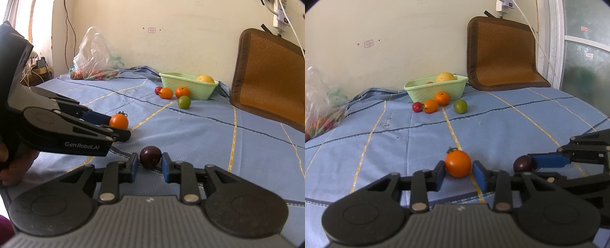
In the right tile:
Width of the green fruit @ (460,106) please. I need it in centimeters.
2.9 cm

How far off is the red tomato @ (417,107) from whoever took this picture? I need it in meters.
0.296 m

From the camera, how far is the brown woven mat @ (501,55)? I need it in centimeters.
48.6 cm

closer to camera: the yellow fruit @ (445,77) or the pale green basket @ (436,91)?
The pale green basket

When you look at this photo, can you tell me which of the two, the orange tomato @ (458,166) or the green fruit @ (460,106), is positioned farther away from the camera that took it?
The green fruit

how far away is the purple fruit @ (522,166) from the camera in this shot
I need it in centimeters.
14.0 cm

